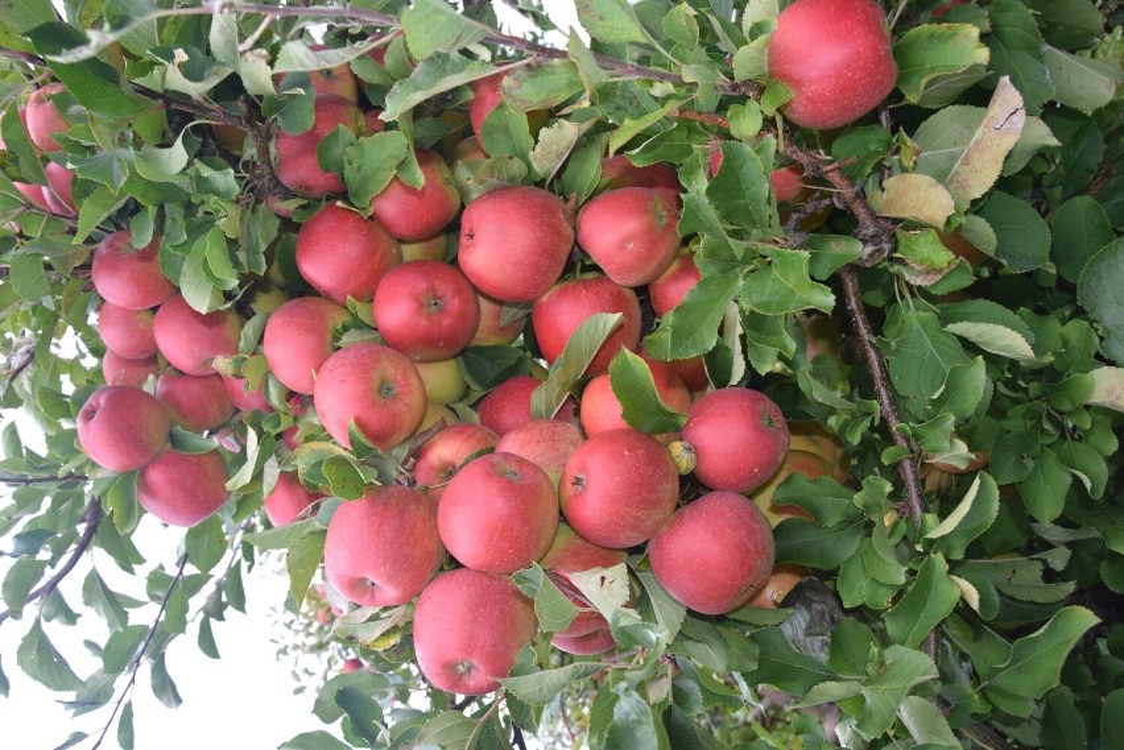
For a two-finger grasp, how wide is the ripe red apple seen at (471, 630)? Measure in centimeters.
7.1
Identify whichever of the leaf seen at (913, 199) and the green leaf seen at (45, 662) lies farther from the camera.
green leaf
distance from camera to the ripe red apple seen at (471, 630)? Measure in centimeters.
71.0
